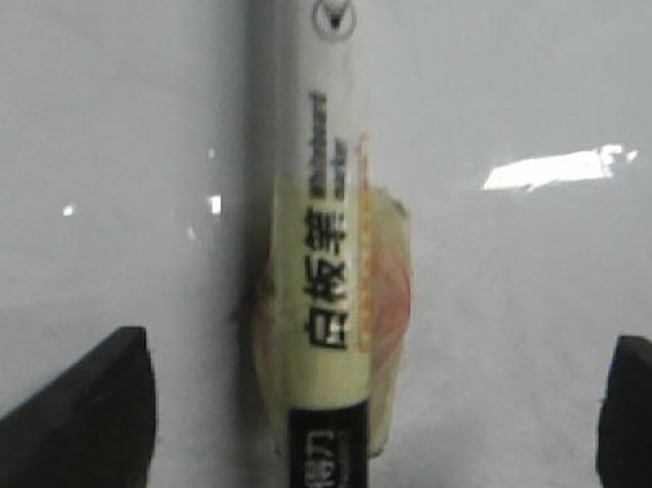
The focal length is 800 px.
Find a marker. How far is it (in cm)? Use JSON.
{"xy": [321, 208], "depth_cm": 11.7}
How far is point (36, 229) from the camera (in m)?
0.124
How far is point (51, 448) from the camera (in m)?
0.080
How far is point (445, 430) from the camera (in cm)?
14.1
